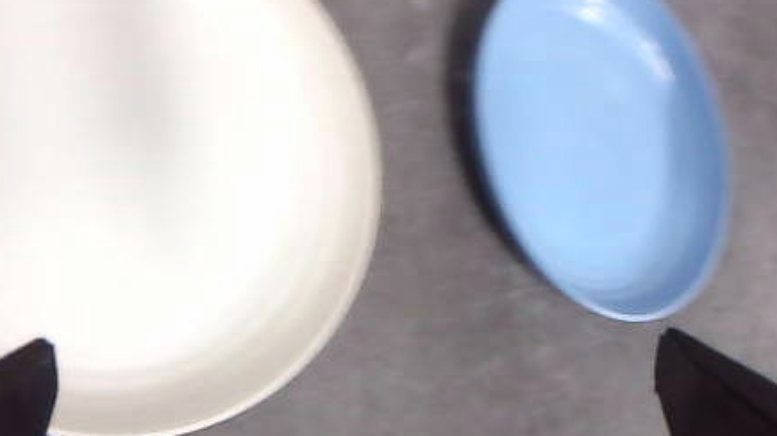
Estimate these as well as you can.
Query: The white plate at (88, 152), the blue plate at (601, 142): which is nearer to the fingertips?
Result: the white plate
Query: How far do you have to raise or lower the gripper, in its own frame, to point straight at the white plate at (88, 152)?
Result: down by 3.3 cm
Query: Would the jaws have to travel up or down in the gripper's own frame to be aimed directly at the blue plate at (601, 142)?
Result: down
